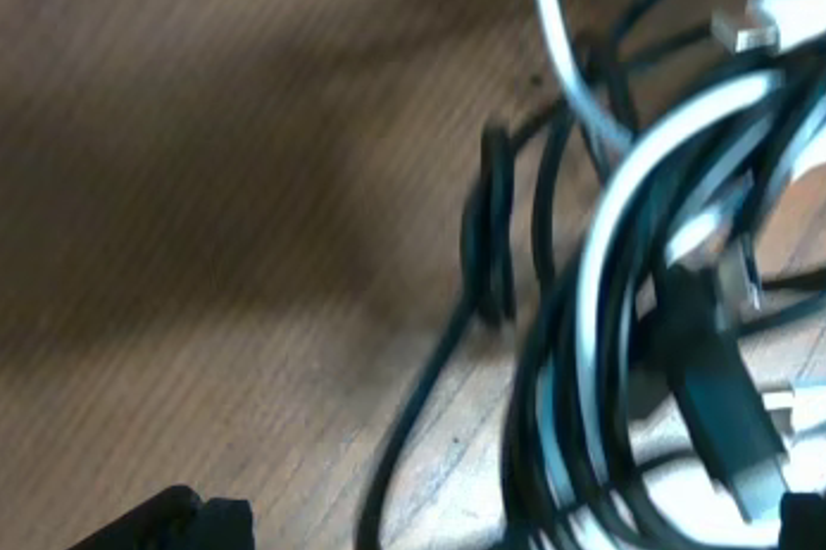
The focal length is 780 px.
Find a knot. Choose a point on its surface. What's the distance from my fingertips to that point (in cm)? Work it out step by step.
Where the fingertips would meet: at (512, 535), depth ≈ 9.5 cm
Knot: at (491, 203), depth ≈ 23.7 cm
Forward = object depth − fingertip depth = 23.7 − 9.5 = 14.2 cm
Right of the fingertips ≈ -0.8 cm
Down from the fingertips ≈ -5.2 cm
Distance = √(forward² + right² + down²) = √(14.2² + (-0.8)² + (-5.2)²) = 15.1 cm
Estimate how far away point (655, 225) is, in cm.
14.0
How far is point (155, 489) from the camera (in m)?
0.219
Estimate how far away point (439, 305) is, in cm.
23.5
